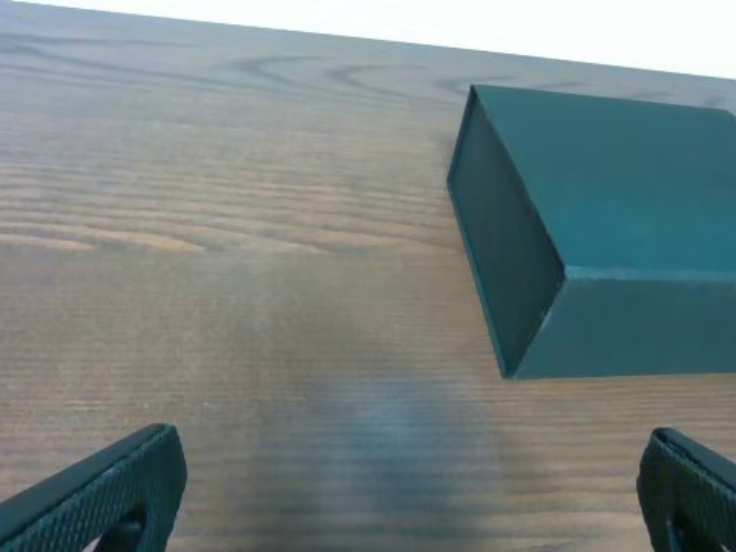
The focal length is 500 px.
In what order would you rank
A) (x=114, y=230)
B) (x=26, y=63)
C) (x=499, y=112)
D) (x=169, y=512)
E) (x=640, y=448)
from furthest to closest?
(x=26, y=63), (x=114, y=230), (x=499, y=112), (x=640, y=448), (x=169, y=512)

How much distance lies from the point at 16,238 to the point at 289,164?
175mm

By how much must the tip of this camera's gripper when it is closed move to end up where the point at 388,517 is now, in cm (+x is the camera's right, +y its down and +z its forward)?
(0.2, 7.0, 11.9)

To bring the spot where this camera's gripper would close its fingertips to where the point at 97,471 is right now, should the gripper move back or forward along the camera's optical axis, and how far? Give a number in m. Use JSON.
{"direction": "back", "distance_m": 0.019}

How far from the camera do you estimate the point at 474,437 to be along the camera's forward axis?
24.3 cm

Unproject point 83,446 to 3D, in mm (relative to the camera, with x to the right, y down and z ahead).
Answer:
(-122, 74, 224)

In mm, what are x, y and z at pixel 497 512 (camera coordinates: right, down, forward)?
(59, 107, 219)

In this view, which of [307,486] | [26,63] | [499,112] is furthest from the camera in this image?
[26,63]

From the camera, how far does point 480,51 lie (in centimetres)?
58.5

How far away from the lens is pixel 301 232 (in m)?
0.332

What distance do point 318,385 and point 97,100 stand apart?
31.5cm

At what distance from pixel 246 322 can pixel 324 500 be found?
105 millimetres

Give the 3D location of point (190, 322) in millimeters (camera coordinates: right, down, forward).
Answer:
(-94, 25, 274)

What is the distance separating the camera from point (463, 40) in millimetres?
593

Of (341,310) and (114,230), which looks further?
(114,230)

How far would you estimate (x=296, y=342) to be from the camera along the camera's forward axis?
27.2cm

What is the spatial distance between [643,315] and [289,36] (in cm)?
47.6

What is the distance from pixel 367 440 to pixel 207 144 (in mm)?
262

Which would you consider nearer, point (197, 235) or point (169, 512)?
point (169, 512)

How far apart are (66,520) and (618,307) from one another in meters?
0.218

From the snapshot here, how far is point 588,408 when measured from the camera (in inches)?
10.23

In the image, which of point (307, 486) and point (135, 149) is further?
point (135, 149)

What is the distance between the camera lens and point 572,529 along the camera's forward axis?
0.216 metres

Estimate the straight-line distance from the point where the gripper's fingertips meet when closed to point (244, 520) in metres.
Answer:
0.144

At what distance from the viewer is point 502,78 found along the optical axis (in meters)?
0.536

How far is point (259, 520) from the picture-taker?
21.0 cm

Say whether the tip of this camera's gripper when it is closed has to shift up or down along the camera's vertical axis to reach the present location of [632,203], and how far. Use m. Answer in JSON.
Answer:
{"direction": "up", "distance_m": 0.071}
